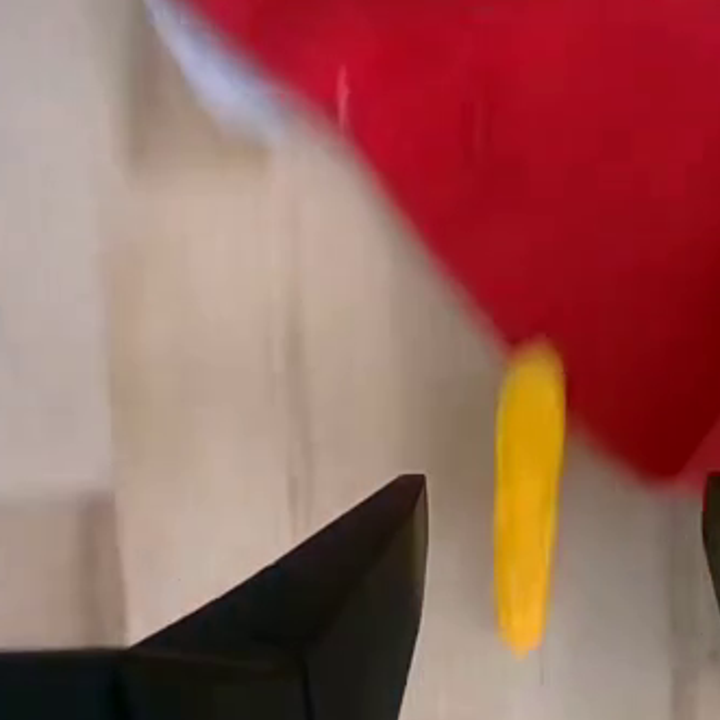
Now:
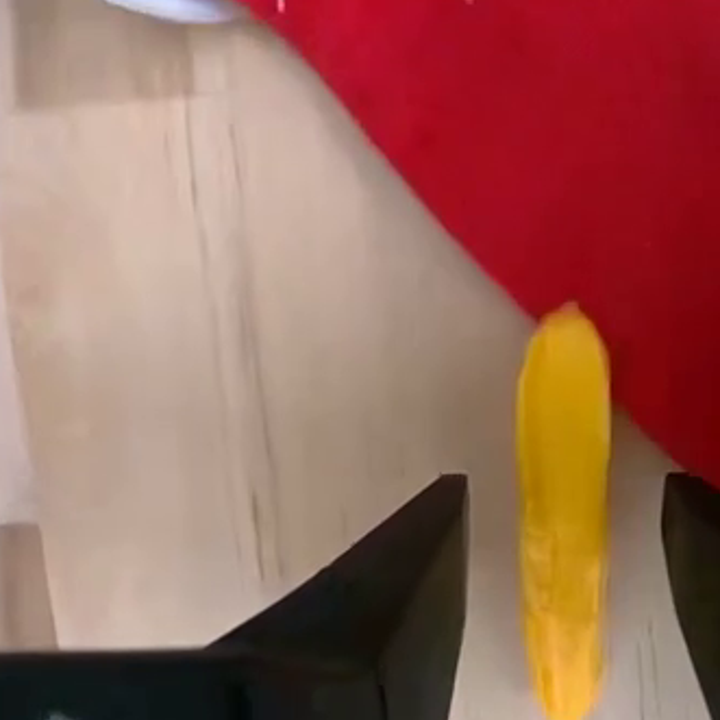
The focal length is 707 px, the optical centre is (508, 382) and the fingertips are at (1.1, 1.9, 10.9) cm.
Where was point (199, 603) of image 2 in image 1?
[242, 562]
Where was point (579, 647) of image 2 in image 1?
[532, 597]
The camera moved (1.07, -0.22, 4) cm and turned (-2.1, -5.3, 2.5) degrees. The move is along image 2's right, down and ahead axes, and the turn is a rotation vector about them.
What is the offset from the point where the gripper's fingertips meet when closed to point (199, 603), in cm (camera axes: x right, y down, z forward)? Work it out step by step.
In image 1: (242, 562)
Lens distortion: small
Corrected for the turn = (242, 562) rotated by (2.1, 5.3, -2.5) degrees = (323, 539)
Shift in x = 323 - 199 = 124 px
Pixels from centre = 323 - 508 = -185 px
Depth = (focal length * move right - pixels from centre * move ahead) / shift = (707 * 1.07 - (-185) * 4) / 124 = (756.49 - (-740)) / 124 = 1496.49 / 124 = 12.1 cm
Right of the camera = (x - centre x) * depth / focal length = (199 - 508) * 12.1 / 707 = -5.3 cm
Down from the camera = (y - centre y) * depth / focal length = (603 - 382) * 12.1 / 707 = 3.8 cm
Offset = (right, down, depth) - fingertips = (-5.3, 3.8, 12.1) - (1.1, 1.9, 10.9) = (-6.4, 1.9, 1.2) cm
Between the fingers? no
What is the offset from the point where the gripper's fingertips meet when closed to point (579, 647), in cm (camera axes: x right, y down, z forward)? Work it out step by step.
In image 1: (532, 597)
Lens distortion: small
Corrected for the turn = (532, 597) rotated by (2.1, 5.3, -2.5) degrees = (606, 568)
Shift in y = 568 - 647 = -79 px
Pixels from centre = 568 - 382 = 186 px
Depth = (focal length * move down - pixels from centre * move ahead) / shift = (707 * (-0.22) - 186 * 4) / (-79) = (-155.54 - 744) / (-79) = -899.54 / (-79) = 11.4 cm
Right of the camera = (x - centre x) * depth / focal length = (579 - 508) * 11.4 / 707 = 1.1 cm
Down from the camera = (y - centre y) * depth / focal length = (647 - 382) * 11.4 / 707 = 4.3 cm
Offset = (right, down, depth) - fingertips = (1.1, 4.3, 11.4) - (1.1, 1.9, 10.9) = (0.0, 2.4, 0.5) cm
Between the fingers? no
